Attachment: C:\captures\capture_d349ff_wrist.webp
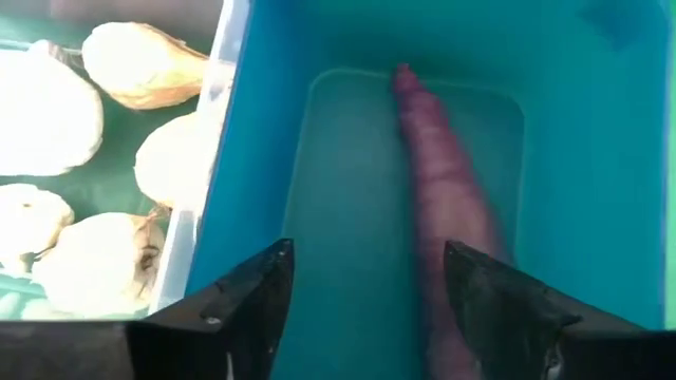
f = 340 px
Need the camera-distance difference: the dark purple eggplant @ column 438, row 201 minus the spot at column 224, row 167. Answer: 1.3 inches
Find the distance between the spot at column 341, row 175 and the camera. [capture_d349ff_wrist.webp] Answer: 6.5 inches
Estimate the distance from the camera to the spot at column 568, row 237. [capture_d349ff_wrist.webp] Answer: 5.0 inches
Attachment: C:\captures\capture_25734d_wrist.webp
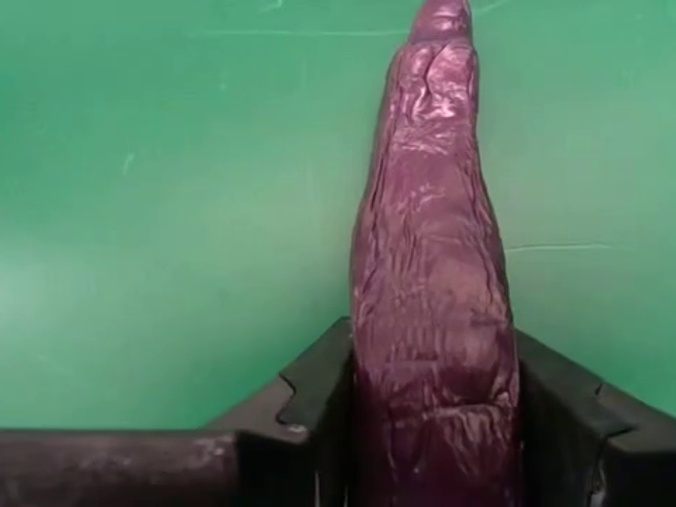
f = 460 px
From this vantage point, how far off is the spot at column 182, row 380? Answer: 4.6 inches
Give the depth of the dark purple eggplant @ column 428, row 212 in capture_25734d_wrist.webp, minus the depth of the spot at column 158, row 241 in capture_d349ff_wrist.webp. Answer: -2.4 inches
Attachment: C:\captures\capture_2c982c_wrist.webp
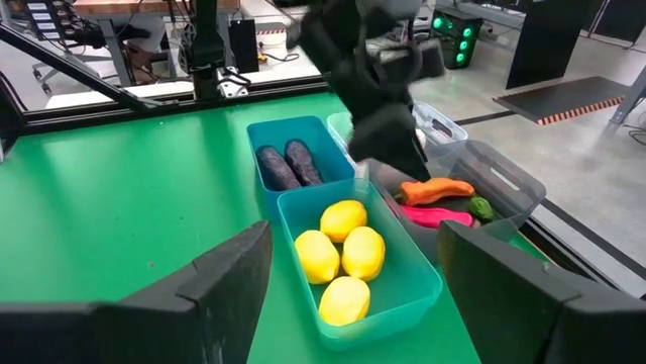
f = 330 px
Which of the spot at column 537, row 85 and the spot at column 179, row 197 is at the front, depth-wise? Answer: The spot at column 179, row 197
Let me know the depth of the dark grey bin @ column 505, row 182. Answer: 18.5 inches
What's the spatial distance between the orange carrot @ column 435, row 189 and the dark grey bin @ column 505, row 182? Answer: 3.8 inches
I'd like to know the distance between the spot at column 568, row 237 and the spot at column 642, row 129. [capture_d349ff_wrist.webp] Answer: 1.7 inches
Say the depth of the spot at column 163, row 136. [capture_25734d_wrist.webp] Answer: 4.9 inches
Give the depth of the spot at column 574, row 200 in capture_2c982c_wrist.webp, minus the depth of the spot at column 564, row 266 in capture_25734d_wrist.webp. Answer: 76.0 inches
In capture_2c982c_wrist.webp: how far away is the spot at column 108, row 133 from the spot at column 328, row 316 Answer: 23.6 inches
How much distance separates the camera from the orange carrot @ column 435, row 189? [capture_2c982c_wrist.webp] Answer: 19.4 inches
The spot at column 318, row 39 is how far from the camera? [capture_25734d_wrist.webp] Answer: 4.9 inches
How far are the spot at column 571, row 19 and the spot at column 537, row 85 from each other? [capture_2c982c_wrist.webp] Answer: 24.9 inches
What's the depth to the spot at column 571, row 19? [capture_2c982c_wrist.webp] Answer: 122.1 inches
